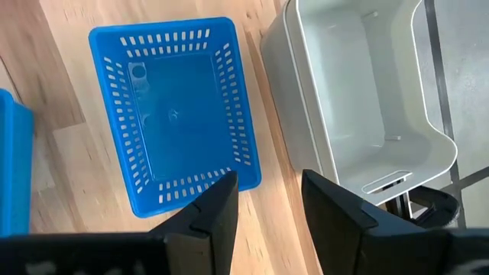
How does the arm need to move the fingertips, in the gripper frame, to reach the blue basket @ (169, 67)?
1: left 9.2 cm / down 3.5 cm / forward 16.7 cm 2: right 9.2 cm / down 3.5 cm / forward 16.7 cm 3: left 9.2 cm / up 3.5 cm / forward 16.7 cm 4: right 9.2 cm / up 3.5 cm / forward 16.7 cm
3

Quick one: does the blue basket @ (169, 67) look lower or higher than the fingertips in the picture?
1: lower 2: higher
2

